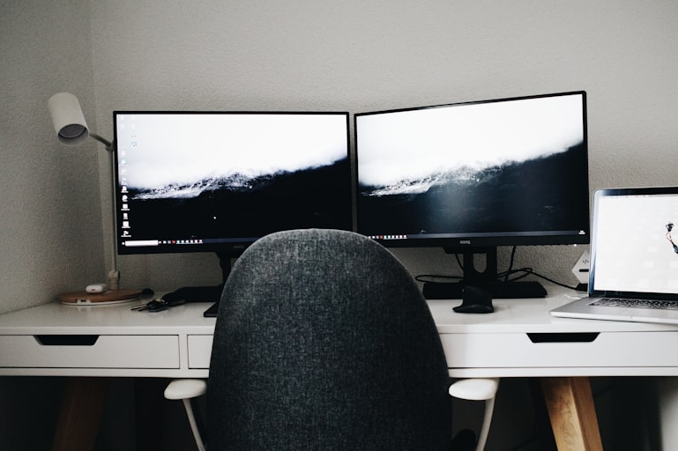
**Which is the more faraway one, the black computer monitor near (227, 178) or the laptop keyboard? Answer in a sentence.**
Of the black computer monitor near (227, 178) and the laptop keyboard, the camera is farther from the black computer monitor.

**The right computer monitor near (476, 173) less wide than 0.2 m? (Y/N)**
N.

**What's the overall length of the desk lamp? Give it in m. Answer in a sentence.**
The maximum extent of the desk lamp is roughly 0.47 m.

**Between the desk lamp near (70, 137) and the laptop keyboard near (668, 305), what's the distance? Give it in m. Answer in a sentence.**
The desk lamp near (70, 137) and the laptop keyboard near (668, 305) are 1.28 m apart.

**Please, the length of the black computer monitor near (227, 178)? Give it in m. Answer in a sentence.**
At its longest, the black computer monitor near (227, 178) measures roughly 0.54 m.

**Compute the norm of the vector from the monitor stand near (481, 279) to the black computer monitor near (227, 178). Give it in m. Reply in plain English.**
Straight-line distance, the monitor stand near (481, 279) to the black computer monitor near (227, 178): 0.63 m.

